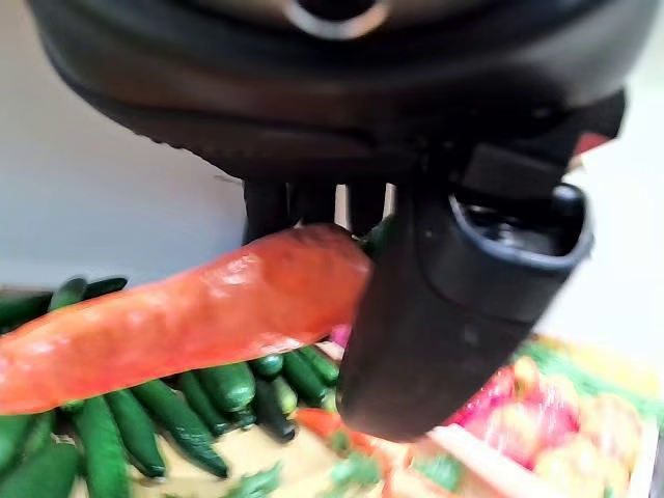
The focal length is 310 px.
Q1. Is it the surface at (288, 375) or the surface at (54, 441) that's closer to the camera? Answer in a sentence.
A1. Pretty sure it's the surface at (54, 441).

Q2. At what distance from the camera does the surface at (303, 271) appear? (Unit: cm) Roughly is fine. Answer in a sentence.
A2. I'd say 9 cm.

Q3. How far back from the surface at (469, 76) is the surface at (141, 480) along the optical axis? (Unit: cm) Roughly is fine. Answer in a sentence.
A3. The surface at (141, 480) sits 20 cm further back.

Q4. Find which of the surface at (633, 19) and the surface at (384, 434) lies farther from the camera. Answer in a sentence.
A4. It would be the surface at (384, 434).

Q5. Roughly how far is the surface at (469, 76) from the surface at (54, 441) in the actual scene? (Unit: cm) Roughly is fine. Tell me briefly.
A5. 35 cm

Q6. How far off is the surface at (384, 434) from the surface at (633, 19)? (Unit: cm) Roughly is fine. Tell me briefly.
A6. About 10 cm, straight-line.

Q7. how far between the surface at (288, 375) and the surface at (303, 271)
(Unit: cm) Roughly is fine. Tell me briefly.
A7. ~35 cm

